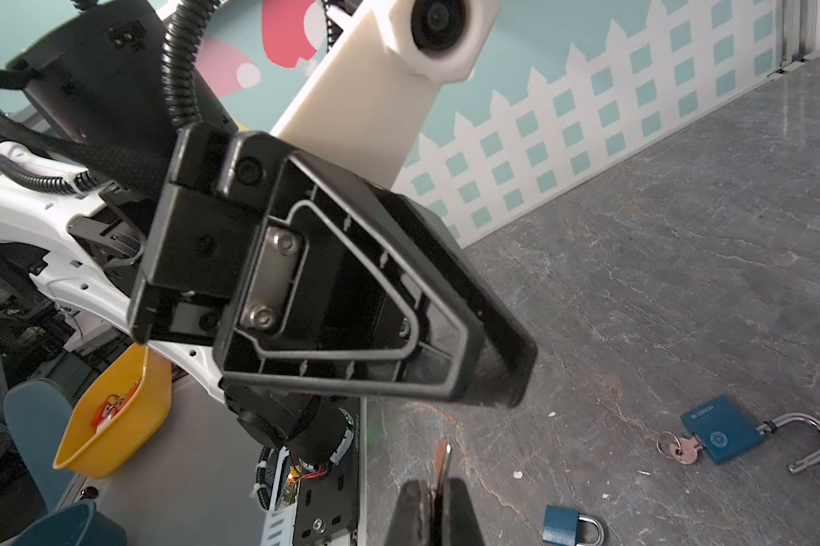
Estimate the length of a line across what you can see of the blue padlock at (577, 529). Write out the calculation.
Physical size ≈ 4.3 cm
Edge pixels: (544, 523), (604, 535)
Size in pixels = √((604 - 544)² + (535 - 523)²) = 61 px
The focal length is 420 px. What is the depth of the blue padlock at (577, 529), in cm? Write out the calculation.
Distance = focal length × physical size / size in pixels = 420 × 4.3 / 61 = 29.6 cm
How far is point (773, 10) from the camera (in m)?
0.598
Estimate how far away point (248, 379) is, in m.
0.112
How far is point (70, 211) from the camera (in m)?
0.256
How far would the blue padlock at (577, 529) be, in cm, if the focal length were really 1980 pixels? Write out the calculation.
Distance = focal length × physical size / size in pixels = 1980 × 4.3 / 61 = 139.6 cm
